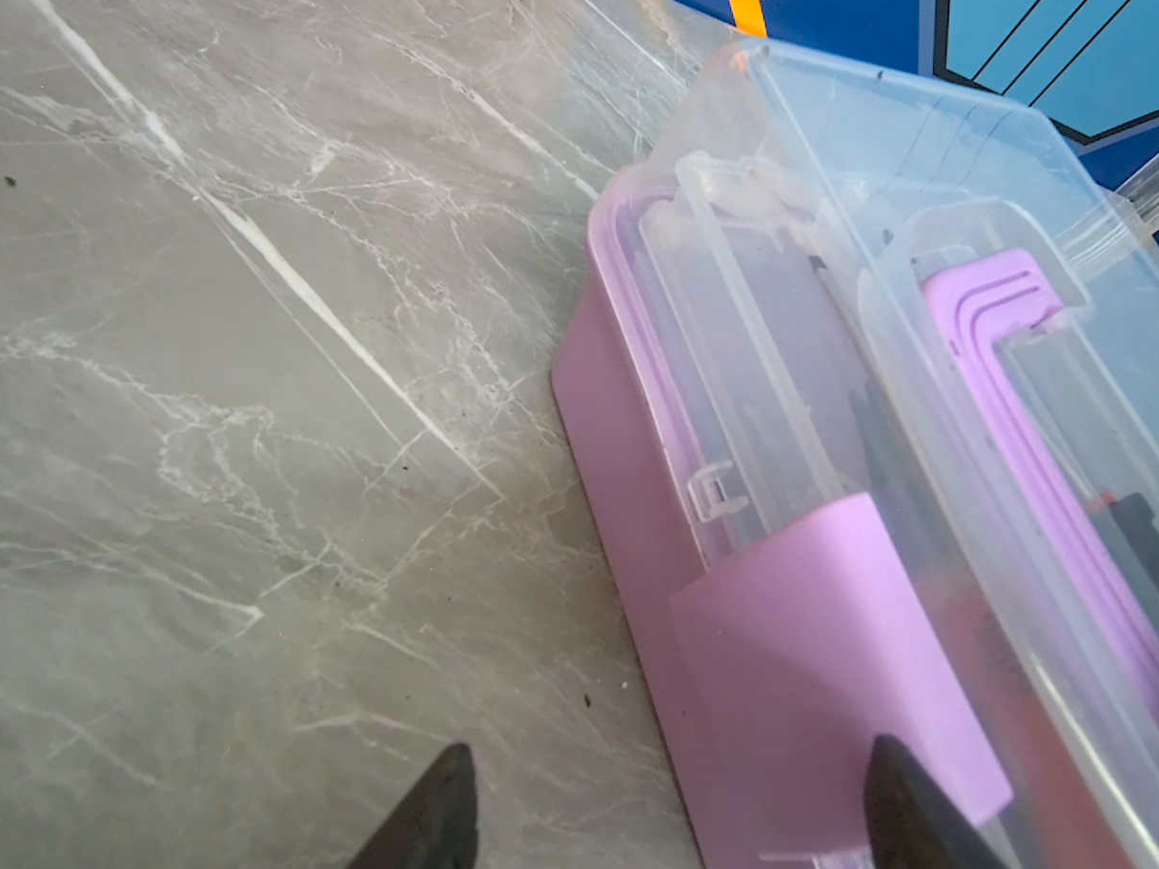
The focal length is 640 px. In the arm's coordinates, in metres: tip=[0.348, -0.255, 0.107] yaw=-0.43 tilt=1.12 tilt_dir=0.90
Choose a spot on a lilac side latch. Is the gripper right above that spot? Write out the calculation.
Lilac side latch: pixel (821, 644)
Going straight down, the gripper lands at: (502, 824)
Gap right in the picture ≈ 0.024 m
Gap up in the picture ≈ 0.019 m
Picture right, in the arm's axes = (cos(yaw), sin(yaw)) = (cos(-0.43), sin(-0.43)) = (0.909, -0.417)
Picture up, in the arm's axes = (-sin(yaw), cos(yaw)) = (0.417, 0.909)
Move = gap right · picture right + gap up · picture up = 0.024 · (0.909, -0.417) + 0.019 · (0.417, 0.909) = (0.030, 0.007) m
Goal = tip + move = (0.348, -0.255) + (0.030, 0.007) = (0.378, -0.248) m
Distance to move = √(0.030² + 0.007²) = 0.031 m
Lined up (within 0.02 m)? 0.031 ≥ 0.02, so no
